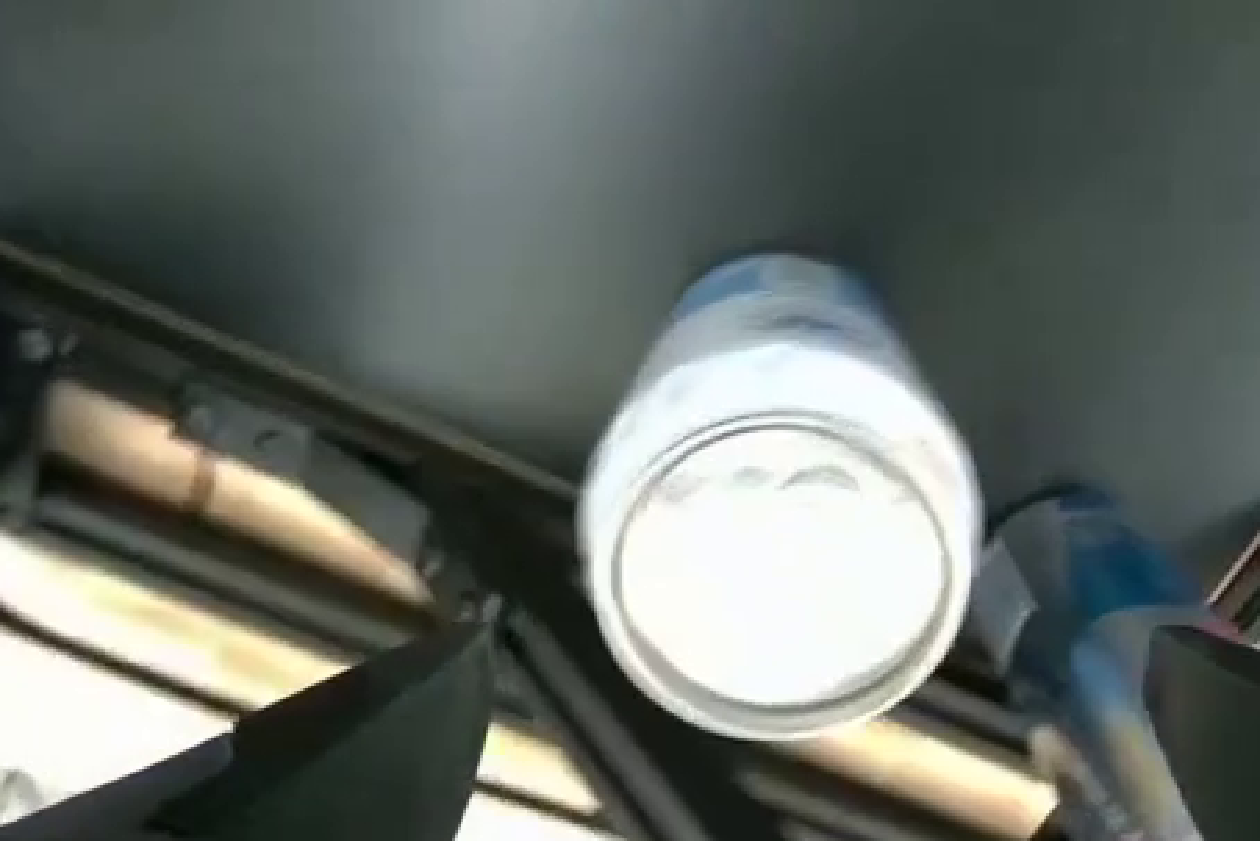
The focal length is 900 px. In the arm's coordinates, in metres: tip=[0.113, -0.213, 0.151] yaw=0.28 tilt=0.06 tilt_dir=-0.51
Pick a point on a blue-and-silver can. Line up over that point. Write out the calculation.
Blue-and-silver can: at (778, 542)
Going straight down, the gripper lands at: (785, 517)
Gap right in the image: about -0.001 m
Gap up in the image: about -0.004 m
Image right, in the arm's axes = (cos(yaw), sin(yaw)) = (cos(0.28), sin(0.28)) = (0.961, 0.276)
Image up, in the arm's axes = (-sin(yaw), cos(yaw)) = (-0.276, 0.961)
Move = gap right * image right + gap up * image up = -0.001 * (0.961, 0.276) + (-0.004) * (-0.276, 0.961) = (0.000, -0.004) m
New position = tip + move = (0.113, -0.213) + (0.000, -0.004) = (0.113, -0.217) m
Length of the move = sqrt(0.000^2 + (-0.004)^2) = 0.004 m
Lined up already (within 0.02 m)? 0.004 < 0.02, so yes
